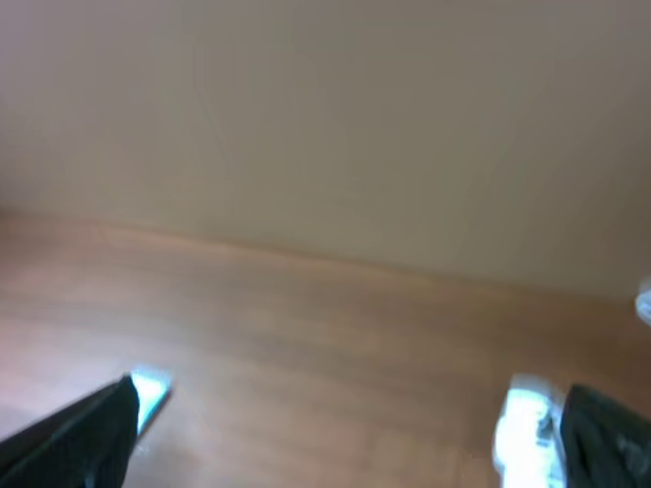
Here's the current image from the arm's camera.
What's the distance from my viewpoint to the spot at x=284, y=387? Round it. roughly 59 cm
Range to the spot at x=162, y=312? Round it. roughly 72 cm
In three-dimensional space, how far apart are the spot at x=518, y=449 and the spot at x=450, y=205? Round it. roughly 33 cm
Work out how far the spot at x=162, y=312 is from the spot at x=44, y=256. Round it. roughly 31 cm
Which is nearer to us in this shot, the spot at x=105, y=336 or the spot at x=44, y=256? the spot at x=105, y=336
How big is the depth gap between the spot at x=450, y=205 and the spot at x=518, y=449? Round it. roughly 19 cm
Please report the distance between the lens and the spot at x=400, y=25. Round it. roughly 51 cm
